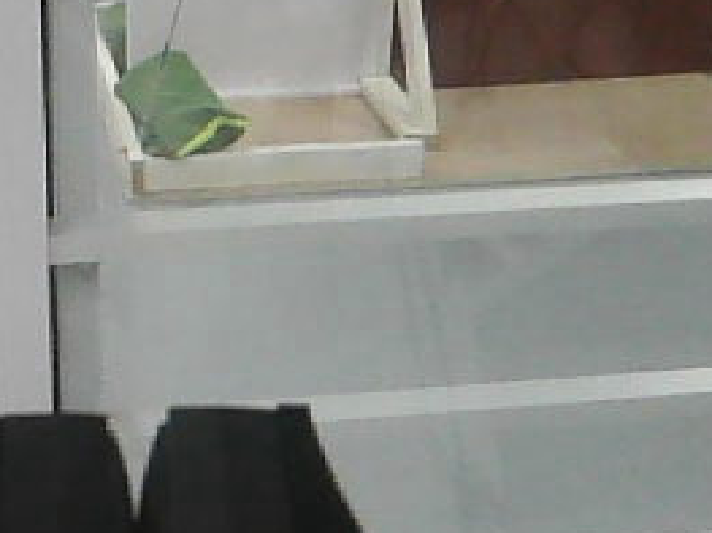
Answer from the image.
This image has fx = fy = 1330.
Out of the spot at column 33, row 350 and the spot at column 17, row 464, which one is the farther away?
spot at column 33, row 350
Please compute the straight-line distance between the spot at column 85, row 228 and the spot at column 77, row 50. I need it in millimetres.
54
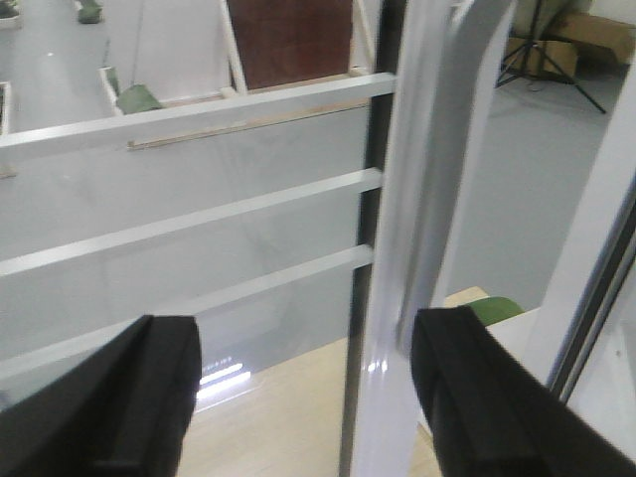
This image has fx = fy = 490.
Out of the spot at column 566, row 252 and the spot at column 337, row 99, which one is the farther away?
spot at column 566, row 252
Please compute the straight-line distance between the spot at column 93, row 398 and the spot at column 68, row 145. I need it in millimetres.
214
